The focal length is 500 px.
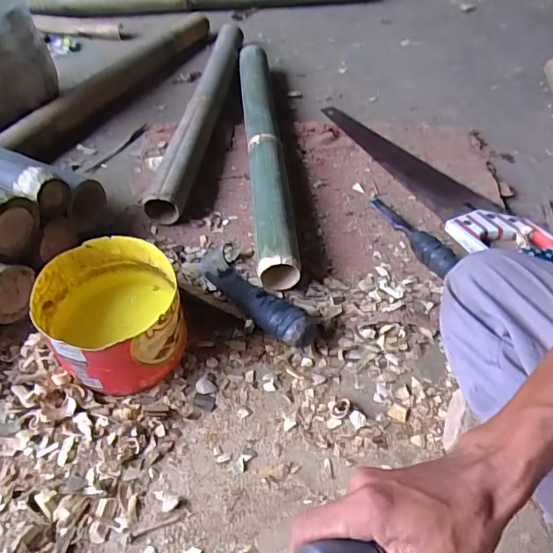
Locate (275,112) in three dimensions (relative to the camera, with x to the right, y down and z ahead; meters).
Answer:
(-0.002, -0.295, 0.895)

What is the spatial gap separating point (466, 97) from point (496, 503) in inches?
34.01

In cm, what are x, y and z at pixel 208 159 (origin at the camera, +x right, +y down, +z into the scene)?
(-10.9, -18.9, 80.2)

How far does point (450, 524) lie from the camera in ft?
0.87

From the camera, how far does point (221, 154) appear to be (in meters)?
0.83

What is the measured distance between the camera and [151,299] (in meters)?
0.59

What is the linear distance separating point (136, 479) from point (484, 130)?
0.79 meters

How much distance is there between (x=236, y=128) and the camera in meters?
0.90

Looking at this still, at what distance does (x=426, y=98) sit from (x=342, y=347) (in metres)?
0.60

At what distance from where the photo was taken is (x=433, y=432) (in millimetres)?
524

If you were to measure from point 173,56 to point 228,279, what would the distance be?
25.59 inches

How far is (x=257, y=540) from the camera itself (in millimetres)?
456

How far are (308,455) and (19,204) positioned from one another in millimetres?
427

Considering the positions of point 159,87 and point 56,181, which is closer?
point 56,181

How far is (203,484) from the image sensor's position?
0.49 m

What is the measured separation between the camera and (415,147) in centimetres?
85.0

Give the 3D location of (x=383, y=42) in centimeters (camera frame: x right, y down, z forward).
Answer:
(24.0, -52.8, 112.2)

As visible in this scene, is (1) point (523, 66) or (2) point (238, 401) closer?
(2) point (238, 401)

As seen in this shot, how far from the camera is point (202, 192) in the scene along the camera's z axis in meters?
0.75

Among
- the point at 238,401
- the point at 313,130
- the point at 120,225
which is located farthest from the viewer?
the point at 313,130

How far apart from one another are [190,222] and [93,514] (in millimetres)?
397

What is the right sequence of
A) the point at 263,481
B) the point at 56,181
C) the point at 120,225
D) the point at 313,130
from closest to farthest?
the point at 263,481 < the point at 56,181 < the point at 120,225 < the point at 313,130

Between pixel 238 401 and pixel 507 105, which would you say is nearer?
pixel 238 401
